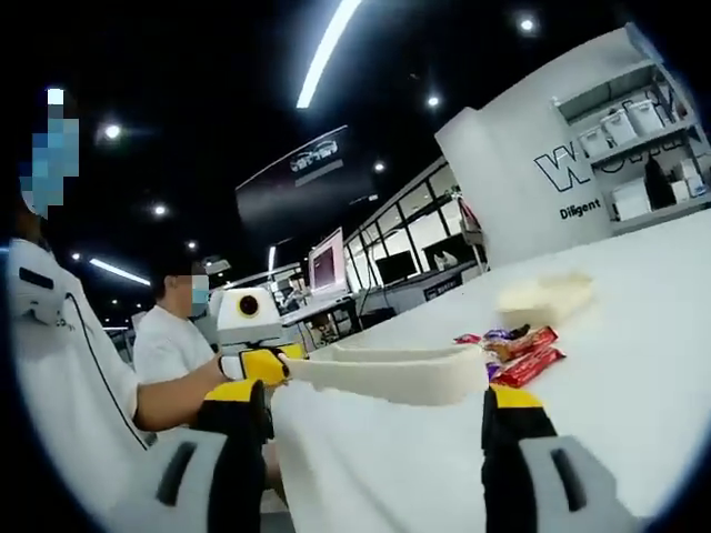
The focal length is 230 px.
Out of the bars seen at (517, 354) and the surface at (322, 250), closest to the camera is the bars seen at (517, 354).
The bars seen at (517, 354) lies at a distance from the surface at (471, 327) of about 198 millimetres.
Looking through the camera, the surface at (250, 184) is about 896 millimetres away.
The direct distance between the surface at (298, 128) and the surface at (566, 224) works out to 3276 millimetres.
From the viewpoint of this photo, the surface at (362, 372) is 86 millimetres away.
